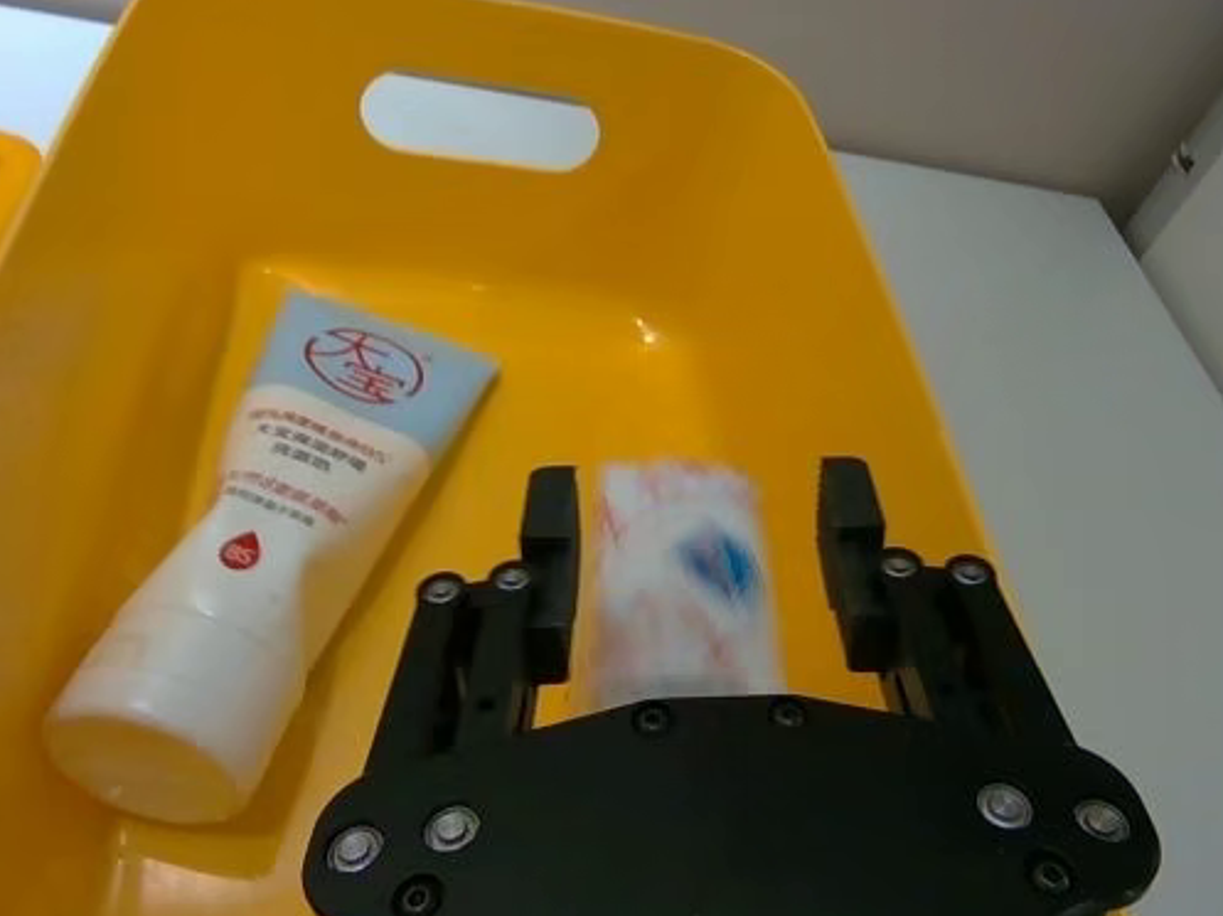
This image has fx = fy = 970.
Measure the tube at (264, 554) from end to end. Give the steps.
Real size: about 14.8 cm
Endpoints: (120, 807), (396, 326)
Size in pixels = sqrt((396 - 120)^2 + (807 - 326)^2) = 555 px
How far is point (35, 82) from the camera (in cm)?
36.4
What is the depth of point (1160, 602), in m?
0.31
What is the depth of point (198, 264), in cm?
28.1
